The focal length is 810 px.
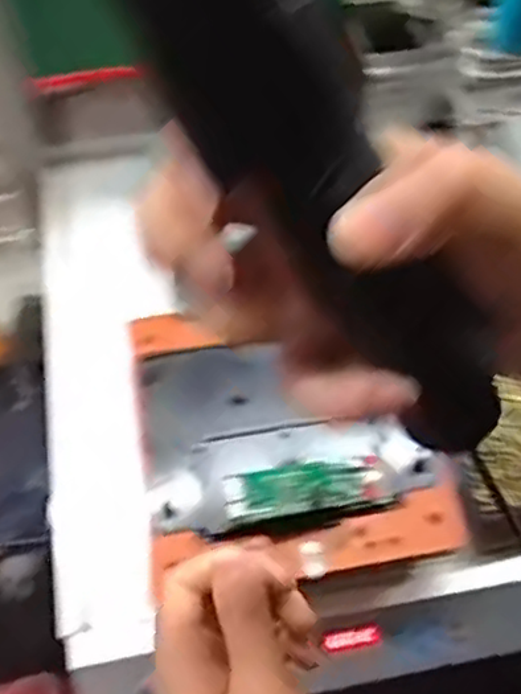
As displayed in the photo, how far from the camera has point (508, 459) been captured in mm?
568

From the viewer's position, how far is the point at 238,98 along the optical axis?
17.5cm

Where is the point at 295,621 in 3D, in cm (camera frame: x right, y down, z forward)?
(1.7, 13.1, 40.3)

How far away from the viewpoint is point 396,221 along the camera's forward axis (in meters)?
0.187

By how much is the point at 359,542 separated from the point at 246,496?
81mm

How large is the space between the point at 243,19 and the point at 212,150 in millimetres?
31

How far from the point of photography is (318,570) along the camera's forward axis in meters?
0.503

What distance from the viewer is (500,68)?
486 millimetres

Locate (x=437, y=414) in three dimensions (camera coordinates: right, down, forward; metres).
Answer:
(0.056, 0.021, 0.256)

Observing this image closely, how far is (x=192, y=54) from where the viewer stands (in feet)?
0.552

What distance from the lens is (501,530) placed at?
0.566 metres

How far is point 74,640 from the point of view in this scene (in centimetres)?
55.8

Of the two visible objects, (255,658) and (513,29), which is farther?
(513,29)

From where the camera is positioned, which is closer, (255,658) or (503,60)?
(255,658)

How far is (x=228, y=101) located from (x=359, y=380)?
0.094 m

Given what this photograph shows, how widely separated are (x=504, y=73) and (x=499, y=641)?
385mm

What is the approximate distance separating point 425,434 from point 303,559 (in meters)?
0.266

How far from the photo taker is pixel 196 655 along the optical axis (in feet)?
1.193

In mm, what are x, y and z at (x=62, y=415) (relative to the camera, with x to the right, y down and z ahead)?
(-145, 49, 609)
